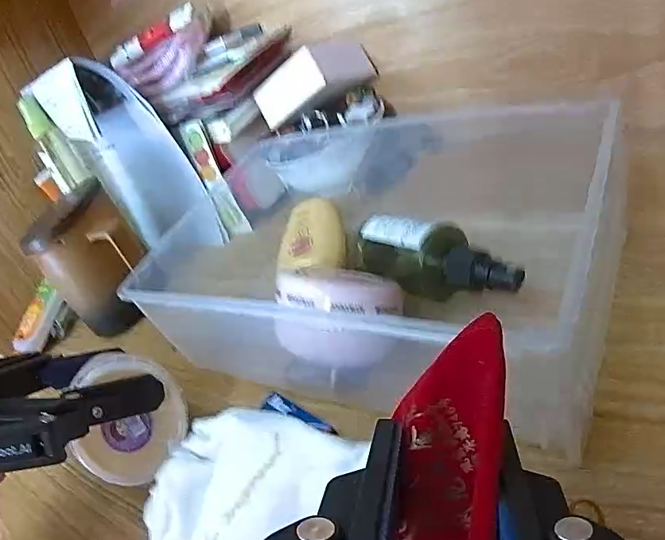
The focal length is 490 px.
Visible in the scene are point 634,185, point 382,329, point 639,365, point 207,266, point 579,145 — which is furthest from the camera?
point 207,266

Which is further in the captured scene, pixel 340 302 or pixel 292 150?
pixel 292 150

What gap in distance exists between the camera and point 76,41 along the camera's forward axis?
0.508 m

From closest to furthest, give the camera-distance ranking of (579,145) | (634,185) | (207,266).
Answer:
(579,145) < (634,185) < (207,266)

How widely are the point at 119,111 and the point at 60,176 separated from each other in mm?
110

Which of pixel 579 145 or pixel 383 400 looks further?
pixel 579 145

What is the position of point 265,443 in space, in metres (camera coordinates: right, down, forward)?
(-0.027, 0.063, 0.175)

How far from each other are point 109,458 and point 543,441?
0.207 meters

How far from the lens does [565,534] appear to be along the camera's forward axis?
6.4 cm

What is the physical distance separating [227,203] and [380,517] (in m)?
0.294

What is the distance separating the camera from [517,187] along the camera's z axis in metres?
0.273

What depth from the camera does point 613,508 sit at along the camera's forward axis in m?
0.142

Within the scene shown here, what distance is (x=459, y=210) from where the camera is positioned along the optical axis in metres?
0.310

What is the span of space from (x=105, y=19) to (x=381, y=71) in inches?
13.92

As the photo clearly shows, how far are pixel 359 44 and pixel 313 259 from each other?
208mm

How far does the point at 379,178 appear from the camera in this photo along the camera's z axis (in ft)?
1.082

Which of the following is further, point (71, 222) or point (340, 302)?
point (71, 222)

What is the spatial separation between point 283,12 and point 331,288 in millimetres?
305

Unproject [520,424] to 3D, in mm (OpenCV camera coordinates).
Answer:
(69, 57, 166)

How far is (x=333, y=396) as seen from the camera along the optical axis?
0.241m

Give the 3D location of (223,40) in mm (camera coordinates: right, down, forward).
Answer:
(-102, -196, 386)

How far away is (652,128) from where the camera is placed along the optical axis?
0.999 feet

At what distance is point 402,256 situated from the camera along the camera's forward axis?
0.798 feet
